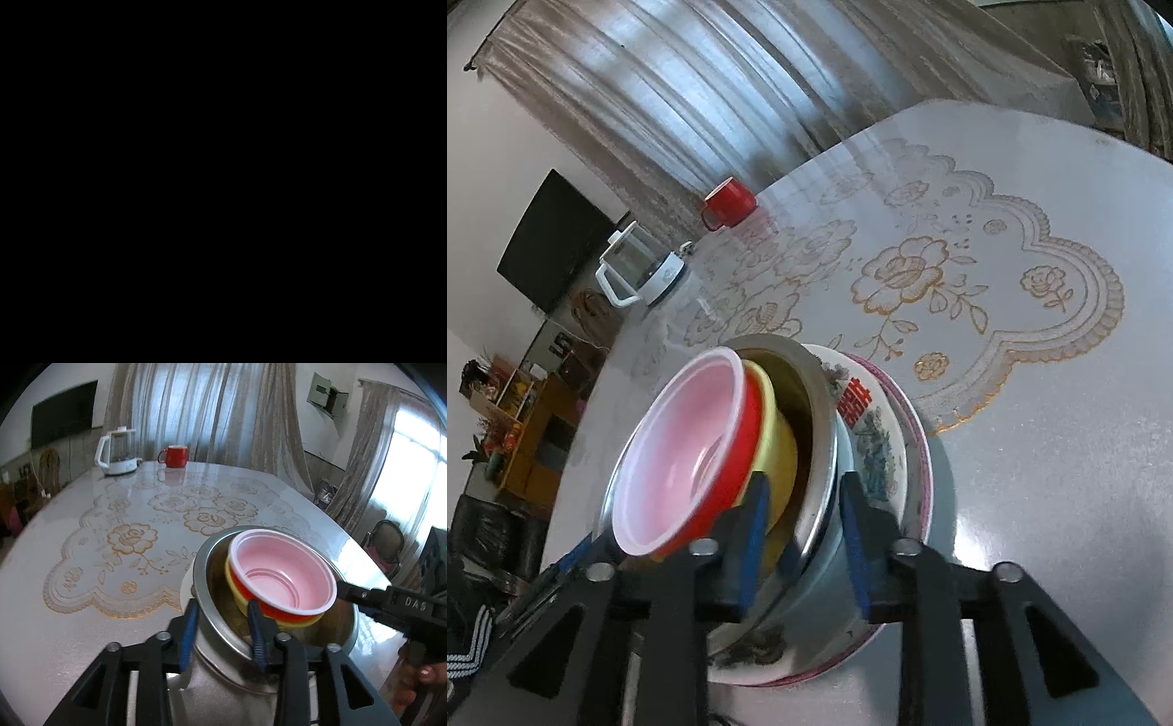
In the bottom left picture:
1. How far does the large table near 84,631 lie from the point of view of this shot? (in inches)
It's roughly 5.0 inches from the lens.
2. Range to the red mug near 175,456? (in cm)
It's 56.0 centimetres away.
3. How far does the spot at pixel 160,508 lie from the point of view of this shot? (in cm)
Roughly 33.6 centimetres.
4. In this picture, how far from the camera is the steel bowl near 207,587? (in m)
It's 0.123 metres away.
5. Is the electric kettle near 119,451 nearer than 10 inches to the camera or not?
no
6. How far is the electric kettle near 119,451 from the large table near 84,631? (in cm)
Approximately 57.3 centimetres.
